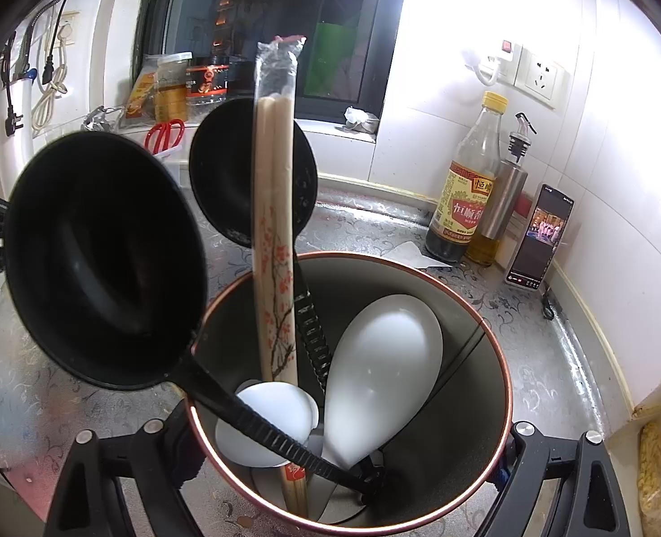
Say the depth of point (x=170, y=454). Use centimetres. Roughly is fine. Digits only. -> 6
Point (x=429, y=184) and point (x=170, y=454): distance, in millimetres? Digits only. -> 455
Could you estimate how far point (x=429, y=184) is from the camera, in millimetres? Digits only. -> 416
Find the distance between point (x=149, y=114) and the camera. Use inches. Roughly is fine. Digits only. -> 16
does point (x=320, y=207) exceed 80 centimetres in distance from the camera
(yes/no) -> no
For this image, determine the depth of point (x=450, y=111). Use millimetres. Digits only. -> 339
